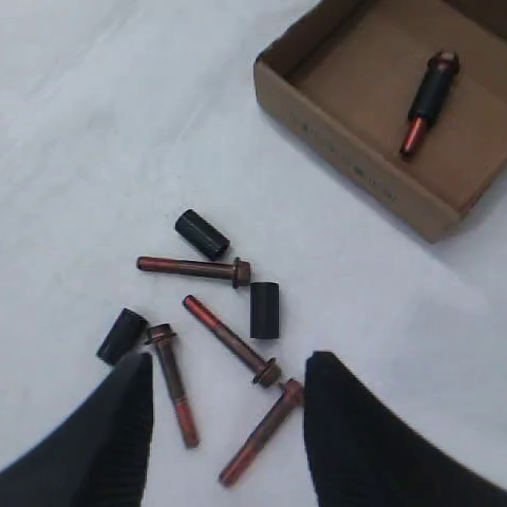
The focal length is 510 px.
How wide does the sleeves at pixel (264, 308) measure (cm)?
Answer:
1.7 cm
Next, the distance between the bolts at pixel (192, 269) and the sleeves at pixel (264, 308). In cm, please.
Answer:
5.5 cm
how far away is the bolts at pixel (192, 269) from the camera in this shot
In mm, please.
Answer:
335 mm
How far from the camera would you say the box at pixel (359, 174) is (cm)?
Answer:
32.7 cm
